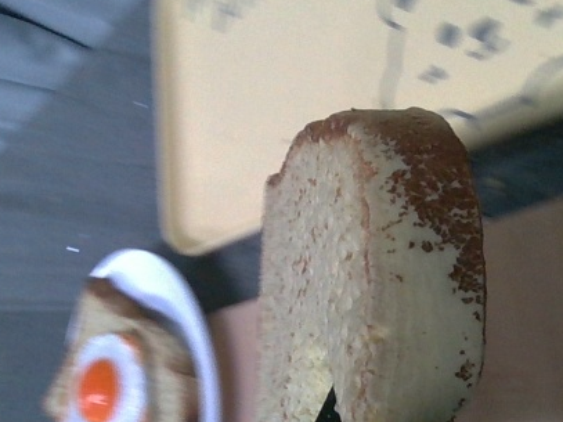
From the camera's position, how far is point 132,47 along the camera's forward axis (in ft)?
1.656

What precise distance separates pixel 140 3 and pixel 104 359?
0.277 m

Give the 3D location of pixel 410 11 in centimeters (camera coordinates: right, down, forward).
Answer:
(6.0, -9.2, 26.1)

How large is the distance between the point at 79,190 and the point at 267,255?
0.428 m

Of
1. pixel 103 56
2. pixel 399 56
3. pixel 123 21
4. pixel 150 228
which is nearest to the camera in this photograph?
pixel 399 56

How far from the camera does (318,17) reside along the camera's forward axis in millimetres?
314

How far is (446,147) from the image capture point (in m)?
0.081

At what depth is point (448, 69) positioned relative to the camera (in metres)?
0.238

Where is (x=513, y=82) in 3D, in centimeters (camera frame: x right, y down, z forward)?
(9.0, -5.0, 21.3)

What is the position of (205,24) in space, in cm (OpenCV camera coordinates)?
(-5.4, -13.3, 41.3)

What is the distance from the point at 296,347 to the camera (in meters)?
0.122

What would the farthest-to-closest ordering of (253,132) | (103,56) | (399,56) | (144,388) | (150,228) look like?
(103,56) → (150,228) → (253,132) → (144,388) → (399,56)

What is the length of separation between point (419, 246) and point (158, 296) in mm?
302

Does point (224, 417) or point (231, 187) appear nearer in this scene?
point (224, 417)

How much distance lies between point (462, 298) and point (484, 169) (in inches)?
6.37

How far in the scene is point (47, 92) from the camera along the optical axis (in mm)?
572

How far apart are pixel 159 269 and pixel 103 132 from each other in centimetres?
22.4

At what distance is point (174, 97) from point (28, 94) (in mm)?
223

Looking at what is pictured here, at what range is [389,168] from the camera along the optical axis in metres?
0.078

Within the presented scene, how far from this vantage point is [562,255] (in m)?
0.174

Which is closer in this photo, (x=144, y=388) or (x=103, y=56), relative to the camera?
(x=144, y=388)

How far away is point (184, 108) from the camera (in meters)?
0.418

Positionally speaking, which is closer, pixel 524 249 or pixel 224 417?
pixel 524 249
